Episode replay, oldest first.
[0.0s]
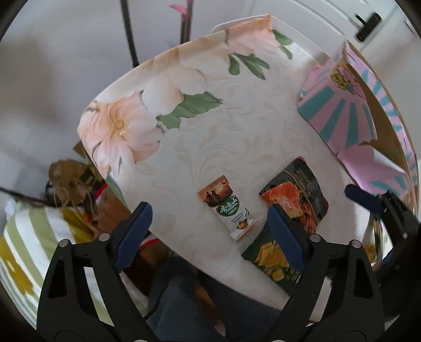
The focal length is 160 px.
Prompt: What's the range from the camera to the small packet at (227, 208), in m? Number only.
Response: 0.13

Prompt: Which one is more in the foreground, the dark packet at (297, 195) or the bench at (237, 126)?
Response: dark packet

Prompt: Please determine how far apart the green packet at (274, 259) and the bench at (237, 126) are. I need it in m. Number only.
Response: 0.14

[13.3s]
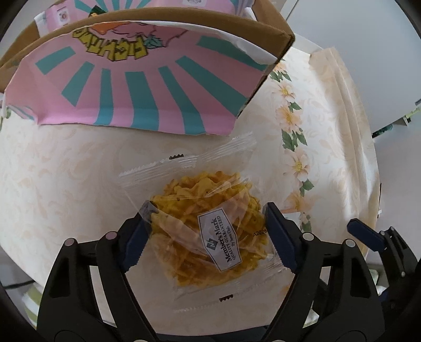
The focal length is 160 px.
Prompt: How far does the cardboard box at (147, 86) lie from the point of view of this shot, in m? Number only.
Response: 0.09

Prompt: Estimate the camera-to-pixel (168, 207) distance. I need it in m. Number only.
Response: 0.10

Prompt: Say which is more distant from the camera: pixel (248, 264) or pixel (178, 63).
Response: pixel (248, 264)

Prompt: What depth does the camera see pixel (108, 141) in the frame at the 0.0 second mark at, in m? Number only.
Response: 0.13

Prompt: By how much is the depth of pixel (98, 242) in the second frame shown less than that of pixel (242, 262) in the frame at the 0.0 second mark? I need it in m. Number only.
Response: 0.06

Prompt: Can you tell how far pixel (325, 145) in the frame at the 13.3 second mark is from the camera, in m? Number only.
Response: 0.17

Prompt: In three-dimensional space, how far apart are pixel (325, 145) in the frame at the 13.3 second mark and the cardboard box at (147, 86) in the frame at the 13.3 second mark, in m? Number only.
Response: 0.20

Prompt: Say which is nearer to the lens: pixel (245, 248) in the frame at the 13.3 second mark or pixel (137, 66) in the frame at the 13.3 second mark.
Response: pixel (137, 66) in the frame at the 13.3 second mark

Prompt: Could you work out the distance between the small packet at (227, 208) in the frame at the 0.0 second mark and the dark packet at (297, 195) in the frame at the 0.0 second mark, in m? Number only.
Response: 0.07

